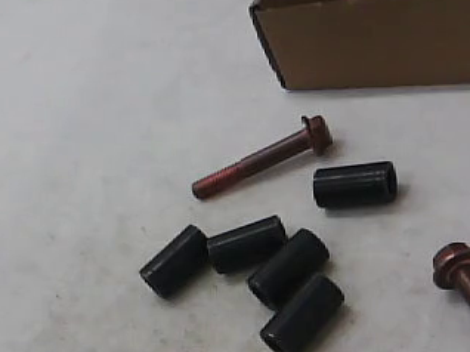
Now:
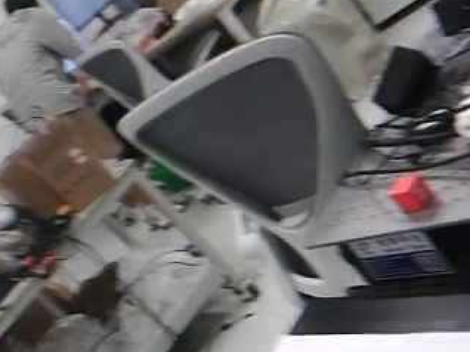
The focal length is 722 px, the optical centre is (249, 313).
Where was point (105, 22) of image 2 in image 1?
out of view
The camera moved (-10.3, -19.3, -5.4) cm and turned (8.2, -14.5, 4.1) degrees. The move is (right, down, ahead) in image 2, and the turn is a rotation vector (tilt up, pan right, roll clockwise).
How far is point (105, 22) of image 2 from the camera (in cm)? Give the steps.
Same point in image 1: out of view, so can't triangulate
Depth ≈ 337.8 cm
